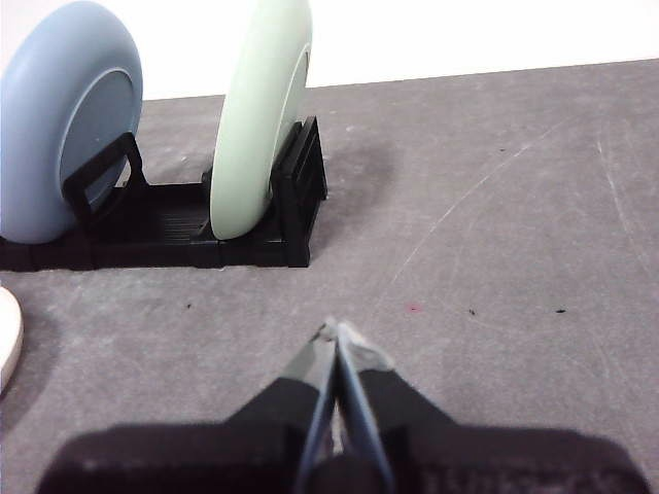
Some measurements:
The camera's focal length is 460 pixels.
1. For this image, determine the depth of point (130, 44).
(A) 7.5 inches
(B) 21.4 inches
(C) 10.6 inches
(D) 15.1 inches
(D) 15.1 inches
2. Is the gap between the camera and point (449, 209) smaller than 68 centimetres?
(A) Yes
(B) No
(A) Yes
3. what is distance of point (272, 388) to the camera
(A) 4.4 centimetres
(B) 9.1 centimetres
(B) 9.1 centimetres
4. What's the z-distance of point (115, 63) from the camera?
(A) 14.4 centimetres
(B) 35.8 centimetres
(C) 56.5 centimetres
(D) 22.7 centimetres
(B) 35.8 centimetres
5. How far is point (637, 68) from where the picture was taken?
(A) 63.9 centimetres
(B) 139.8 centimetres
(A) 63.9 centimetres
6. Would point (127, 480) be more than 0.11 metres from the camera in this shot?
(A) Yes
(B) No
(B) No
